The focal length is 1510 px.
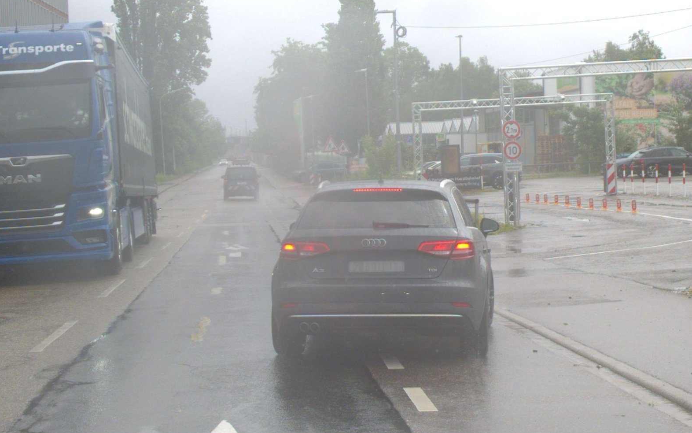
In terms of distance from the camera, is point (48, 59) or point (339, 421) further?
point (48, 59)

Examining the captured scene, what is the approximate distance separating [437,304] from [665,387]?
191 centimetres

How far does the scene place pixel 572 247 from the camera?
88.7ft

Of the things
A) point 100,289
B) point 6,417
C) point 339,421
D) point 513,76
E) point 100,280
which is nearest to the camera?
point 6,417

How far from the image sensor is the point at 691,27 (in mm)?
14433

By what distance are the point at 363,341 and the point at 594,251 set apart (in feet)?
46.6

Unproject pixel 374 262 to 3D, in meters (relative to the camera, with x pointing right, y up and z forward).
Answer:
(0.22, -0.35, 11.44)

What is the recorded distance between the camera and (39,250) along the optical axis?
22.5 metres

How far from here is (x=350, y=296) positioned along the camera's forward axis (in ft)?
37.1

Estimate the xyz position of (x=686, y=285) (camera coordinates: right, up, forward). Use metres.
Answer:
(4.08, -0.82, 18.06)

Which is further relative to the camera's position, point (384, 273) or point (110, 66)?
point (110, 66)

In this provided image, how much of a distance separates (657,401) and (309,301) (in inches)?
113

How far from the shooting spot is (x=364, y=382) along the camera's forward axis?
11147mm

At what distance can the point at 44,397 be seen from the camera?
10.3 m

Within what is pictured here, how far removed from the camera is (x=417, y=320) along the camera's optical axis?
11.2 m

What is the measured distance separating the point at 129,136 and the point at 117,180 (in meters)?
2.43

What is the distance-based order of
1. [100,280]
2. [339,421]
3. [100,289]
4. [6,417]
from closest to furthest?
[6,417]
[339,421]
[100,289]
[100,280]

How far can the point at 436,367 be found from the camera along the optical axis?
11.4 meters

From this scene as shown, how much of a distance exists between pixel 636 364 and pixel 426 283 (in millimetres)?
1691

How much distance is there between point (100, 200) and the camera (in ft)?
73.9

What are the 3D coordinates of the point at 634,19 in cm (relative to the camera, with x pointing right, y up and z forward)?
(277, 187, 1443)

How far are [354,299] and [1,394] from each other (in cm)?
264

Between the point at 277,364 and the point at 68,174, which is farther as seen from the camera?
the point at 68,174
